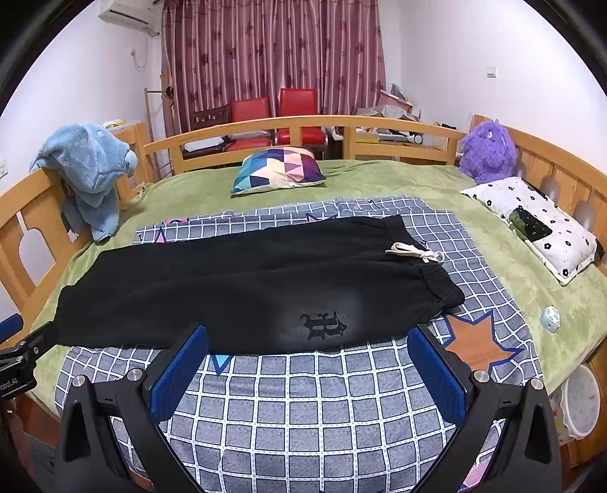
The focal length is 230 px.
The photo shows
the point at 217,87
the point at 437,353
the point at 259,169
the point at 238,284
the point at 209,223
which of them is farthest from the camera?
the point at 217,87

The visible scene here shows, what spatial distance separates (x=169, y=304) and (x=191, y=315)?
0.06 metres

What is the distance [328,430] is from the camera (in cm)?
23.7

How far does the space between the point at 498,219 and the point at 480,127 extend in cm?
60.8

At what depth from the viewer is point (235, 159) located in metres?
1.09

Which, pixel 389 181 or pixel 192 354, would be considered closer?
pixel 192 354

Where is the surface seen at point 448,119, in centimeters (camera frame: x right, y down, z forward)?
(108.4, -107.4, 133.2)

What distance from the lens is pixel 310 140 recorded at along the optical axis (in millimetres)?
1752

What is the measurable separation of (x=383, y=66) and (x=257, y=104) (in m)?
1.42

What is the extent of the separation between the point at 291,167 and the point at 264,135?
46.84 inches

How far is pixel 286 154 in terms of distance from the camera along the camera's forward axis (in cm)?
92.9

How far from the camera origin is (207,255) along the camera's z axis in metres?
0.52

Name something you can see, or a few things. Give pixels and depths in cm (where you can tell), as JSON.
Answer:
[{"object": "purple plush toy", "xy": [489, 152], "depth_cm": 82.9}, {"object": "black logo", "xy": [323, 324], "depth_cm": 36.2}, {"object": "small round gadget", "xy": [550, 319]}, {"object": "floral pillow", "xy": [539, 224]}]

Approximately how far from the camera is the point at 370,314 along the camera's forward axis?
1.214 ft

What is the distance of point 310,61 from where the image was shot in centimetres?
171.8

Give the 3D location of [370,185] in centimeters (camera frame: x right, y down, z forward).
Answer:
(24.5, -29.1, 88.0)

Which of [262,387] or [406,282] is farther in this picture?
[406,282]

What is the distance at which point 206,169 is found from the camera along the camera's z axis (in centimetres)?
108.5
